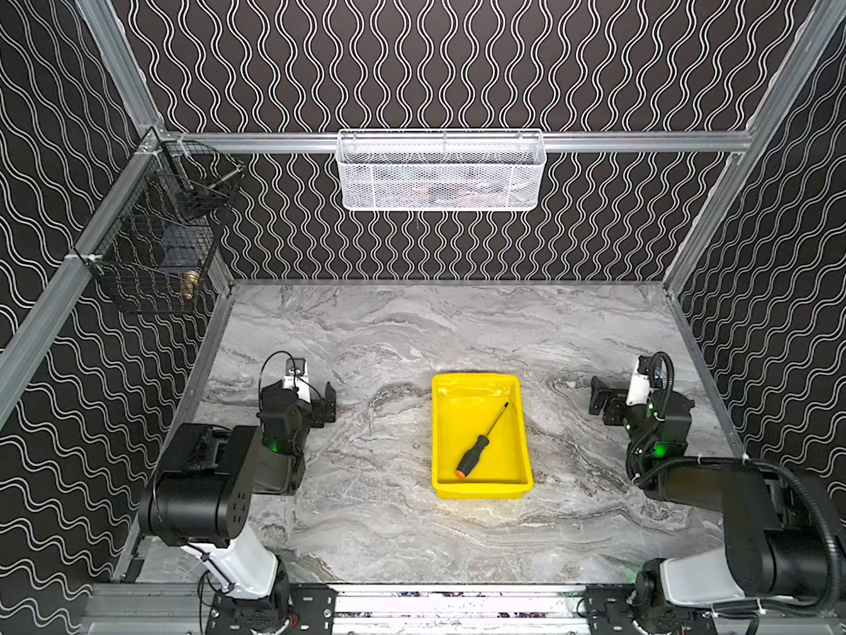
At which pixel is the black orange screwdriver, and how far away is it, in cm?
(469, 461), 89.7 cm
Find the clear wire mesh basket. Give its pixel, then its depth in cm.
(408, 165), 60.9 cm
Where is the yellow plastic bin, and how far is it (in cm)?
(479, 444), 93.1 cm
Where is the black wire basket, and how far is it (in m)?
(156, 253), 0.953 m
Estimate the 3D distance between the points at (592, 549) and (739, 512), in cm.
39.7
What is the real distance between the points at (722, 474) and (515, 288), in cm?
76.2
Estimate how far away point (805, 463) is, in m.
0.821
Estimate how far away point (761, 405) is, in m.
0.933
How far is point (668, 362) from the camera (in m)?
0.696
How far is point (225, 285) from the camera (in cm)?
124.3
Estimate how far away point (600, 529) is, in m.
0.847
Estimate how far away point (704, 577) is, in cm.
57.2
